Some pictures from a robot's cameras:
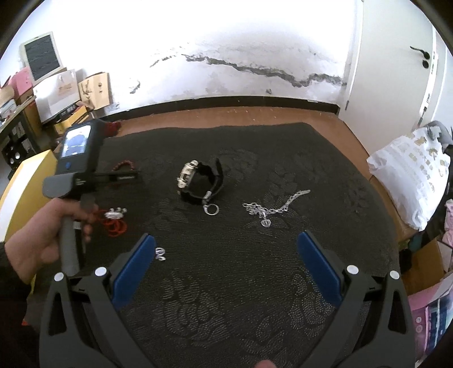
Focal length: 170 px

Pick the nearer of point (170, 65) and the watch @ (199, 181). the watch @ (199, 181)
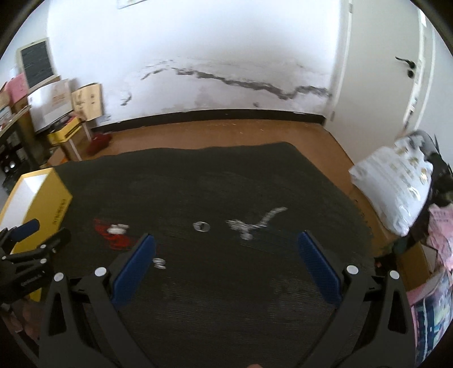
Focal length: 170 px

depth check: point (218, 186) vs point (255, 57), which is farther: point (255, 57)
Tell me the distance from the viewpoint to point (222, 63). about 119.2 cm
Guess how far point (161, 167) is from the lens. about 40.7 cm
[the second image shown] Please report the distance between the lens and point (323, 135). about 145.3 cm
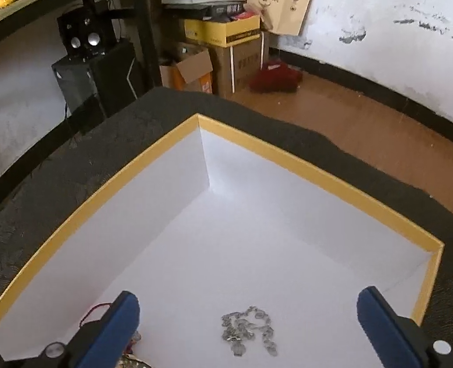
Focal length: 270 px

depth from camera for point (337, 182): about 18.7 cm
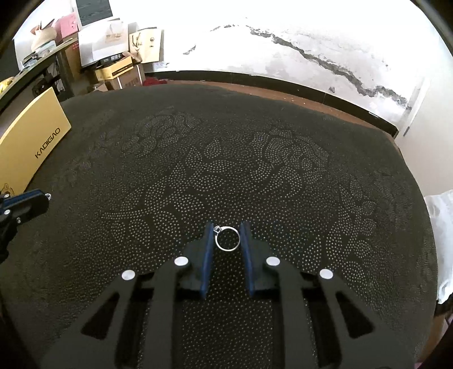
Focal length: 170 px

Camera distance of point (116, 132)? about 21.0 cm
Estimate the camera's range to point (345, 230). about 12.8 cm
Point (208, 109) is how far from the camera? about 23.1 cm
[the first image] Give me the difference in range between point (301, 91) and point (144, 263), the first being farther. about 126.0 cm
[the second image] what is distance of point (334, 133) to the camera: about 142.2 cm
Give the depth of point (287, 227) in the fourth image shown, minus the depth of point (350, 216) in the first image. -10.2 cm
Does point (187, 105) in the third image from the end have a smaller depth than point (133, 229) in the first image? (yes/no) no
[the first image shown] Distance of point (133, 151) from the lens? about 36.3 cm
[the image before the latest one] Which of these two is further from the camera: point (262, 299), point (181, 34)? point (181, 34)
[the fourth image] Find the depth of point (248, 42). about 98.2 cm
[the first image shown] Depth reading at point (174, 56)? about 109.1 cm
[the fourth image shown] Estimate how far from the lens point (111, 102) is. about 28.0 cm
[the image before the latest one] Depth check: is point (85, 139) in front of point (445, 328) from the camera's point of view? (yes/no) no
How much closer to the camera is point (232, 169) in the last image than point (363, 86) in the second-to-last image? 112.1 cm
